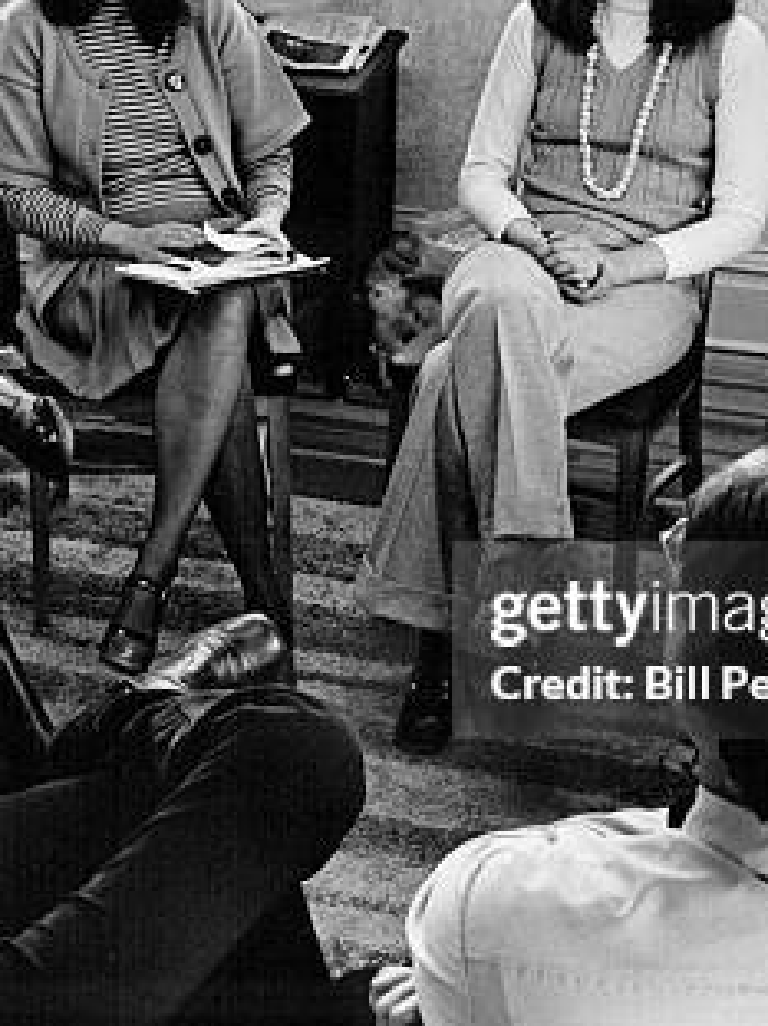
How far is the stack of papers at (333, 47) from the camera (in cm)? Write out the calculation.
Edges: (263, 28), (387, 31)
Real span ~ 17.6 cm
Span in the image = sqrt((387 - 263)**2 + (31 - 28)**2) = 124 px
Focal length ~ 2200 px
Depth = focal length * real span / span in the image = 2200 * 17.6 / 124 = 312.3 cm
